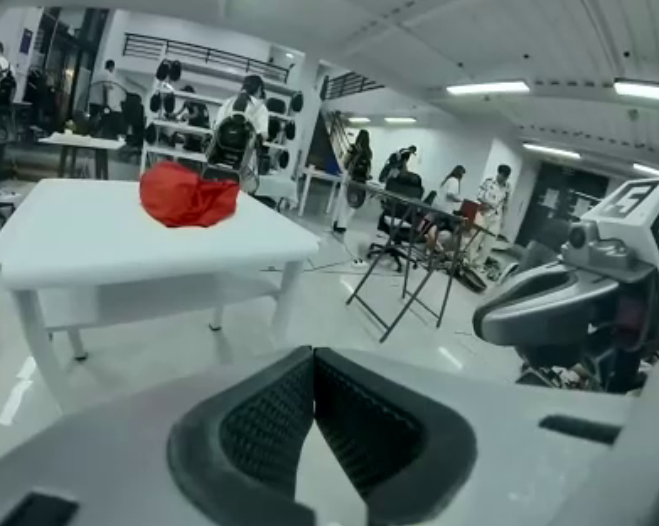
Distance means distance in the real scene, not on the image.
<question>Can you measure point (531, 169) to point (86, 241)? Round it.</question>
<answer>7.4 meters</answer>
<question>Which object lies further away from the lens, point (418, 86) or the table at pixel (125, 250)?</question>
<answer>Point (418, 86)</answer>
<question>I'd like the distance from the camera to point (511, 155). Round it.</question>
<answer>4.6 meters</answer>
